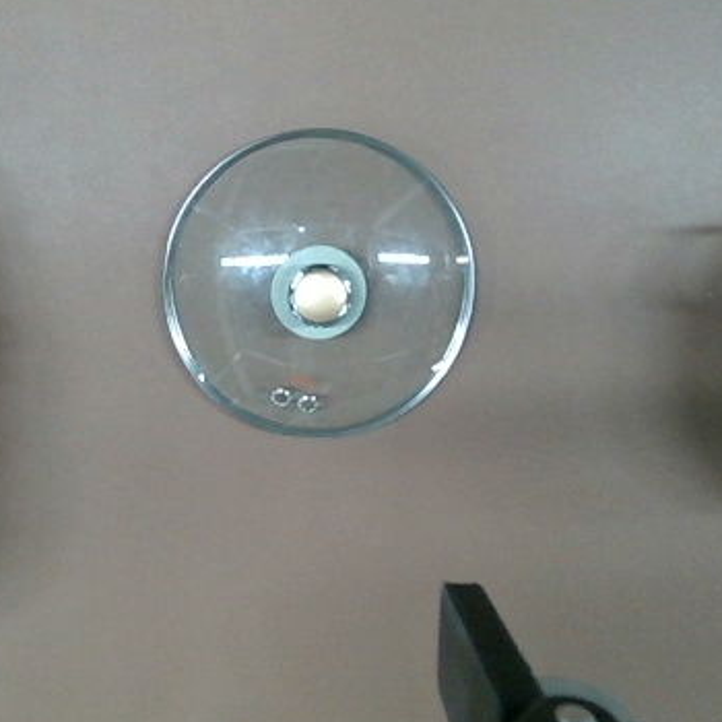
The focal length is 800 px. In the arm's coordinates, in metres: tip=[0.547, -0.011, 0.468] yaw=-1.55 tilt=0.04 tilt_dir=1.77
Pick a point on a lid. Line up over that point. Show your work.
Lid: pixel (320, 258)
Spot straight below the gripper: (268, 346)
Offset right in the picture: about 0.040 m
Offset up in the picture: about 0.068 m
Picture right, in the arm's axes = (cos(yaw), sin(yaw)) = (cos(-1.55), sin(-1.55)) = (0.021, -1.000)
Picture up, in the arm's axes = (-sin(yaw), cos(yaw)) = (1.000, 0.021)
Move = offset right * picture right + offset up * picture up = 0.040 * (0.021, -1.000) + 0.068 * (1.000, 0.021) = (0.069, -0.039) m
New position = tip + move = (0.547, -0.011) + (0.069, -0.039) = (0.616, -0.050) m
Length of the move = sqrt(0.069^2 + (-0.039)^2) = 0.079 m
Already lined up (within 0.02 m)? 0.079 >= 0.02, so no
